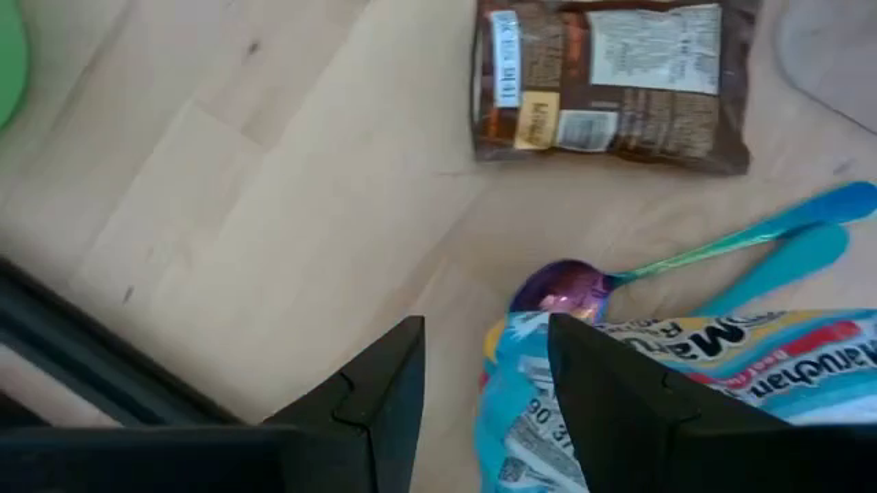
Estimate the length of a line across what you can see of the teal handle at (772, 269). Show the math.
Real span: about 6.2 cm
Edges: (711, 300), (846, 233)
Span in the image = sqrt((846 - 711)^2 + (300 - 233)^2) = 151 px
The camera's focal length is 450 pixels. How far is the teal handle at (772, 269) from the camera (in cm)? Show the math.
Distance from the camera = focal length * real span / span in the image = 450 * 6.2 / 151 = 18.5 cm
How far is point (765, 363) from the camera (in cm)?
12.1
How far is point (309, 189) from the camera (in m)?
0.186
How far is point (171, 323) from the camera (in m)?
0.188
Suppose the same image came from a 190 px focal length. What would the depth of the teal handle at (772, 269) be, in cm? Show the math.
Distance from the camera = focal length * real span / span in the image = 190 * 6.2 / 151 = 7.8 cm
